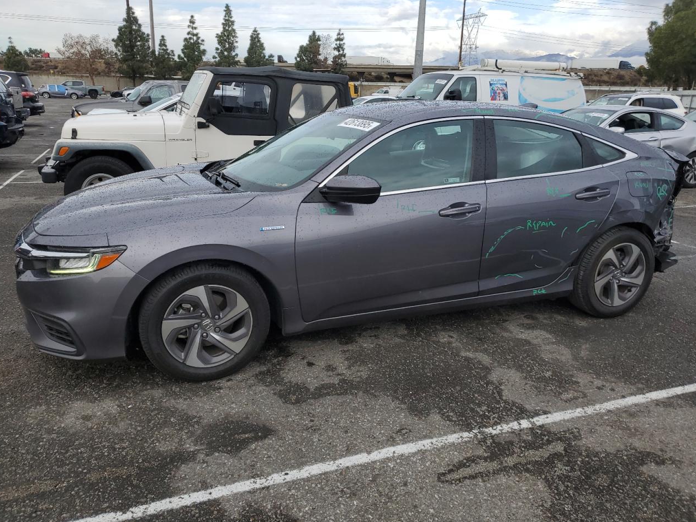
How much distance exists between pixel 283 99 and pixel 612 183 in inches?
166

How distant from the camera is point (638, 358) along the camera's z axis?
376 cm

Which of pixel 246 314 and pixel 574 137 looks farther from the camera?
pixel 574 137

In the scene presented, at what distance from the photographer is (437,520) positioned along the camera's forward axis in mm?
2266

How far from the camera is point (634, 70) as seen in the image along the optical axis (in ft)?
247

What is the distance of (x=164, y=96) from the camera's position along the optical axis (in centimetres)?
1510

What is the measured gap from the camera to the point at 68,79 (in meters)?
70.8

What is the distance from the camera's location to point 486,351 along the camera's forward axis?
3.77m

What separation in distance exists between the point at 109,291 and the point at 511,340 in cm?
268

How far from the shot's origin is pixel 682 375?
3.53 meters

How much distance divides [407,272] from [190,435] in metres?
1.60

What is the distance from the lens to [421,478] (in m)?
2.51

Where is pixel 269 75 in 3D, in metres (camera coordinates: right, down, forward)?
(-0.97, -2.29, 6.80)

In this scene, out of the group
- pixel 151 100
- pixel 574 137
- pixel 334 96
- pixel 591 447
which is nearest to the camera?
pixel 591 447

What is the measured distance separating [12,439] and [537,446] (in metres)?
2.60

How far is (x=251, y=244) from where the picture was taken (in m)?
3.12

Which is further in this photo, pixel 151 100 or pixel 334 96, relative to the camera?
pixel 151 100

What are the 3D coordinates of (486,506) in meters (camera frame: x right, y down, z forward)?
(0.59, 1.05, 2.36)

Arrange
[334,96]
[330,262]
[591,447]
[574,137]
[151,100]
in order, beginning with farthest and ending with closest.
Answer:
[151,100] > [334,96] > [574,137] > [330,262] > [591,447]

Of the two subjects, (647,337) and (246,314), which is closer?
(246,314)

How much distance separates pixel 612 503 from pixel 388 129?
2.40 metres

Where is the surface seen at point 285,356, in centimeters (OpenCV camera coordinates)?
(-41, 63, 362)

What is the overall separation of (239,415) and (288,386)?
1.27ft
